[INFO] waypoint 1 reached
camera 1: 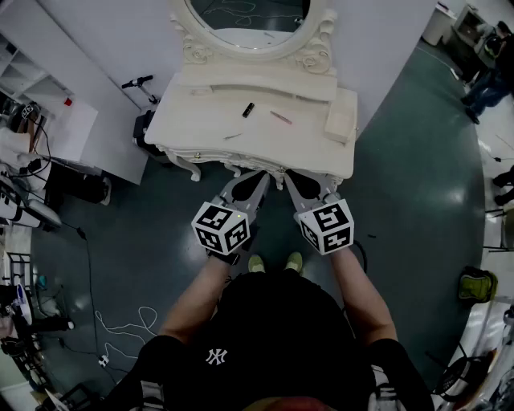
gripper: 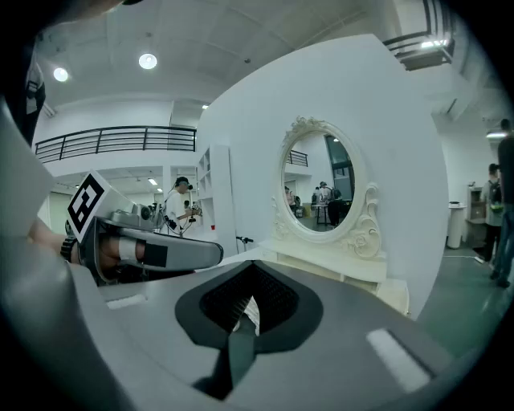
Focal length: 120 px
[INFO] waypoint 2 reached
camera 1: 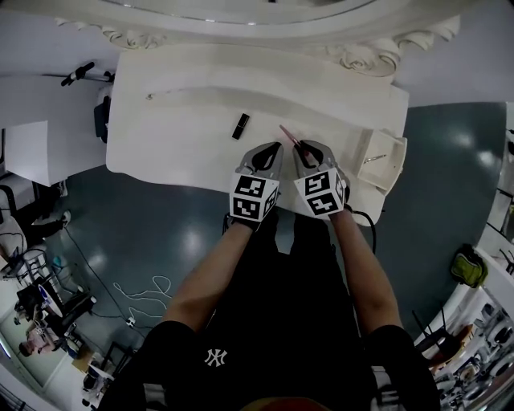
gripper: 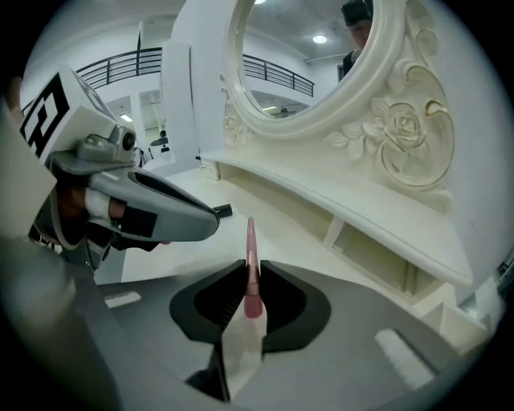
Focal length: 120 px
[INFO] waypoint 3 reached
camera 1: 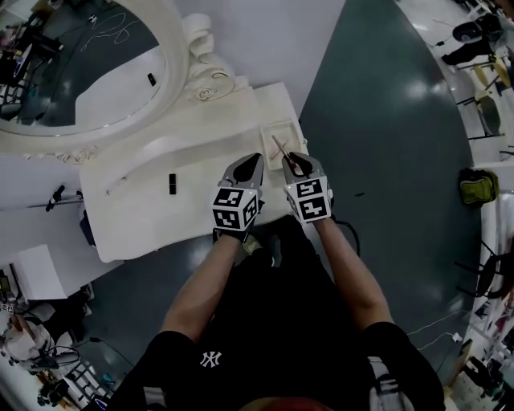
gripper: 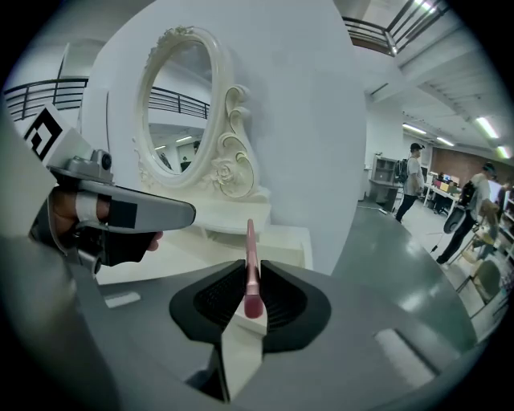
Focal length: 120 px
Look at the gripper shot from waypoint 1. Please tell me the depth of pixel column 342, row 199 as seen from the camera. 52 cm
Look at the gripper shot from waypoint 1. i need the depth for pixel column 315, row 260 51 cm
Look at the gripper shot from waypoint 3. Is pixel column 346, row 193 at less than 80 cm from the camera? yes
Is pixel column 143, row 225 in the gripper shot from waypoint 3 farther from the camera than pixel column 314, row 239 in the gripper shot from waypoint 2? no
